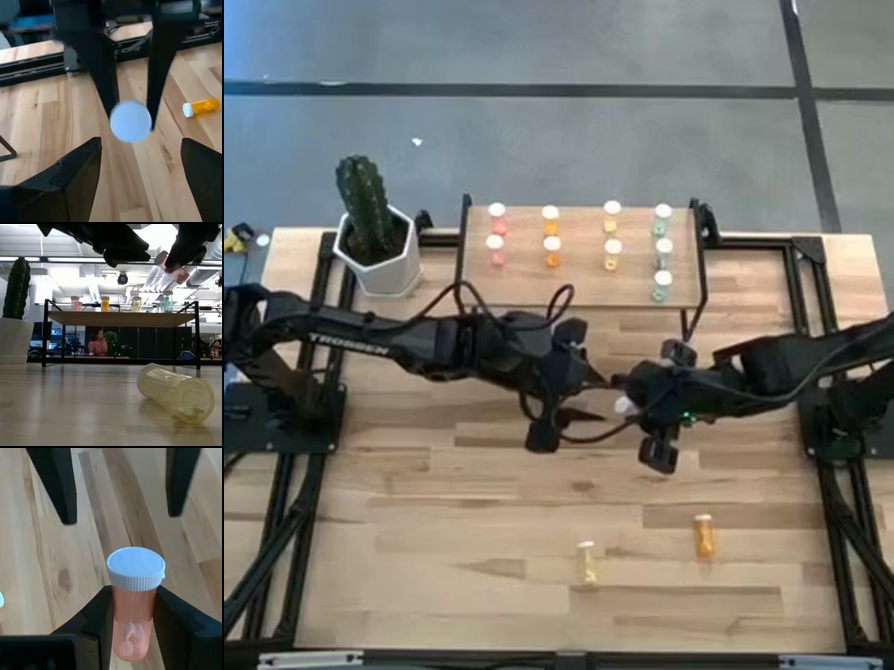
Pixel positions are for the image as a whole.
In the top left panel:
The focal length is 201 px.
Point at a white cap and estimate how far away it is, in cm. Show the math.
Location: (130, 121)
Edge pixels: (110, 121), (151, 121)
Apparent size = 151 - 110 = 41 px
True size ~ 2.5 cm
Distance = focal length * true size / apparent size = 201 * 2.5 / 41 = 12.3 cm
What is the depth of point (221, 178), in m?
0.071
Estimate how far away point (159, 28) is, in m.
0.132
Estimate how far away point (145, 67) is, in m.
0.484
